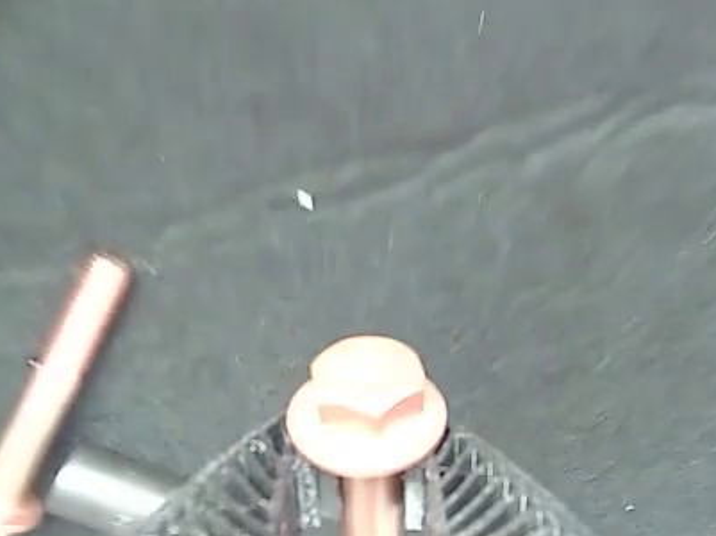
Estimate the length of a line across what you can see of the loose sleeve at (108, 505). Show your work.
True size ≈ 1.8 cm
Opposite edges: (100, 531), (124, 458)
Size in pixels = √((124 − 100)² + (531 − 458)²) = 77 px
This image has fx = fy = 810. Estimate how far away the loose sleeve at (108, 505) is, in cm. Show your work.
Distance = focal length × true size ÷ size in pixels = 810 × 1.8 ÷ 77 = 18.9 cm
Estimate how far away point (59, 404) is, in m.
0.188
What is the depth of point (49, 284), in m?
0.188
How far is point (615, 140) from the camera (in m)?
0.199
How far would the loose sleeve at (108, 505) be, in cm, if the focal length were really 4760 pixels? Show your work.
Distance = focal length × true size ÷ size in pixels = 4760 × 1.8 ÷ 77 = 111.3 cm
